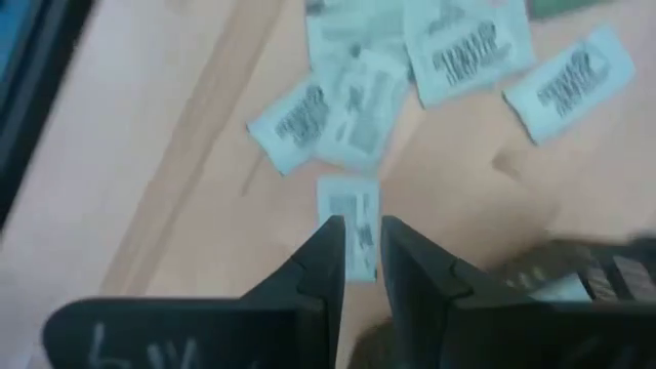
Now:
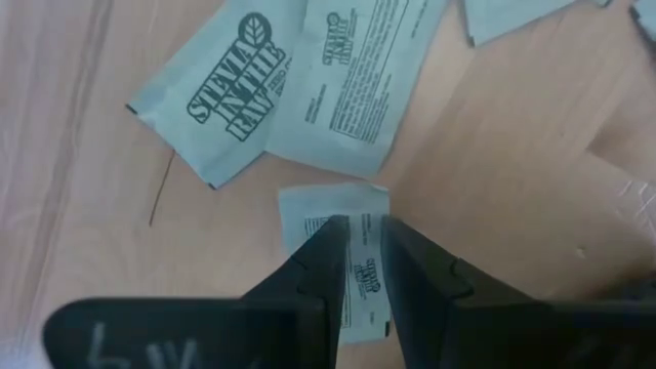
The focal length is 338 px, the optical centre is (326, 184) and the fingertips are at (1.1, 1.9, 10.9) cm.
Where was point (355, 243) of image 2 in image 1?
[359, 211]
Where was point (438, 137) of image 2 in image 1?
[406, 153]
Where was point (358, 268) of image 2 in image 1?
[359, 229]
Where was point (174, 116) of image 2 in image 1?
[268, 134]
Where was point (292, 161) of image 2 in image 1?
[327, 162]
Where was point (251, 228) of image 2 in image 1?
[300, 199]
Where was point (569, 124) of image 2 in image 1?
[478, 150]
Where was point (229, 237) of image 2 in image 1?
[286, 204]
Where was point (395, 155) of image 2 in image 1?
[383, 162]
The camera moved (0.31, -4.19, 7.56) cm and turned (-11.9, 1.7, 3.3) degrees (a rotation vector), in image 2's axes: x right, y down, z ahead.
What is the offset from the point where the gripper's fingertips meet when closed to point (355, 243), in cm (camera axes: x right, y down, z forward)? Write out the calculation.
Same point in image 1: (359, 211)
Lens distortion: small
Without the rotation = (359, 211) rotated by (11.9, -1.7, -3.3) degrees = (348, 139)
Parallax in y = 139 - 243 = -104 px
Pixels from centre = 139 - 184 = -45 px
Depth = (focal length · move down - pixels from centre · move ahead) / parallax = (338 · (-4.19) - (-45) · 7.56) / (-104) = (-1416.22 - (-340.2)) / (-104) = -1076.02 / (-104) = 10.3 cm
Right of the camera = (x - centre x) · depth / focal length = (355 - 326) · 10.3 / 338 = 0.9 cm
Down from the camera = (y - centre y) · depth / focal length = (243 - 184) · 10.3 / 338 = 1.8 cm
Offset = (right, down, depth) - fingertips = (0.9, 1.8, 10.3) - (1.1, 1.9, 10.9) = (-0.2, -0.1, -0.6) cm
Is that point where the fingertips would close? yes
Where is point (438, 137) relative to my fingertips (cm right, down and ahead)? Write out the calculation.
Same point in image 1: (406, 153)
Lens distortion: small
Without the rotation = (406, 153) rotated by (11.9, -1.7, -3.3) degrees = (395, 76)
Parallax in y = 76 - 137 = -61 px
Pixels from centre = 76 - 184 = -108 px
Depth = (focal length · move down - pixels from centre · move ahead) / parallax = (338 · (-4.19) - (-108) · 7.56) / (-61) = (-1416.22 - (-816.48)) / (-61) = -599.74 / (-61) = 9.8 cm
Right of the camera = (x - centre x) · depth / focal length = (438 - 326) · 9.8 / 338 = 3.2 cm
Down from the camera = (y - centre y) · depth / focal length = (137 - 184) · 9.8 / 338 = -1.4 cm
Offset = (right, down, depth) - fingertips = (3.2, -1.4, 9.8) - (1.1, 1.9, 10.9) = (2.1, -3.3, -1.1) cm
Is that point where the fingertips would close? no
